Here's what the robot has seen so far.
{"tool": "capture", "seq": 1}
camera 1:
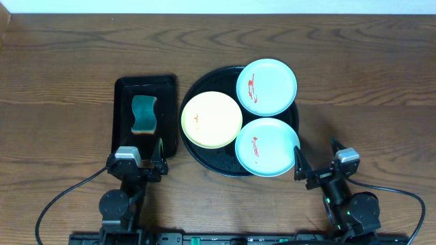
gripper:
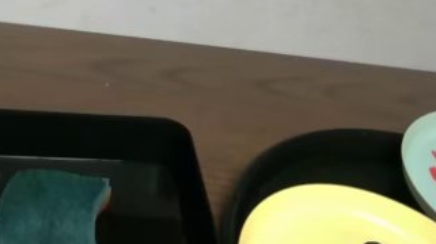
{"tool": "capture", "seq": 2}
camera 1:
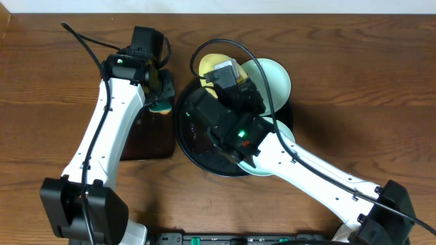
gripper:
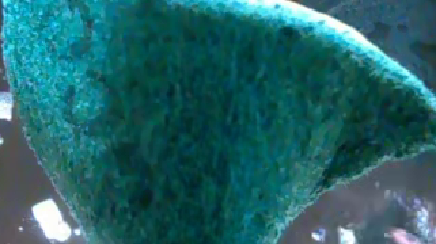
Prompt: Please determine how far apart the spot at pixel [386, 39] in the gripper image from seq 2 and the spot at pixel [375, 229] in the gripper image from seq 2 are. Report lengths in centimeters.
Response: 11.7 centimetres

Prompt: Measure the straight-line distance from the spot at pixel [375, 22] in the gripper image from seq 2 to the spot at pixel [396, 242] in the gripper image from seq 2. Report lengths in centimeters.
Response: 13.7 centimetres

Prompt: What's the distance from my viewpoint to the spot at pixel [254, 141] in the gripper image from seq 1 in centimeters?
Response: 44.0 centimetres

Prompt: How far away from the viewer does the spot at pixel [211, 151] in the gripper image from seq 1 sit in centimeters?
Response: 41.2 centimetres

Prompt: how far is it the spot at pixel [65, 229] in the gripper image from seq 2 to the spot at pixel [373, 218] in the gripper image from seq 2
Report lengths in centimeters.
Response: 18.8 centimetres

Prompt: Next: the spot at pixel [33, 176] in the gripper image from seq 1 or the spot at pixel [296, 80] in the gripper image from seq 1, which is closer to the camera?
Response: the spot at pixel [33, 176] in the gripper image from seq 1

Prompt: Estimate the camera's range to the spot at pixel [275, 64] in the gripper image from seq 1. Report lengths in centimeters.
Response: 60.4 centimetres

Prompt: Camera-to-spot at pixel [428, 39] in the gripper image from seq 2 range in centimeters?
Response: 27.1 centimetres

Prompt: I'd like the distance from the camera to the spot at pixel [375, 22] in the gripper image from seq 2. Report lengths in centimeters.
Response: 26.4 centimetres

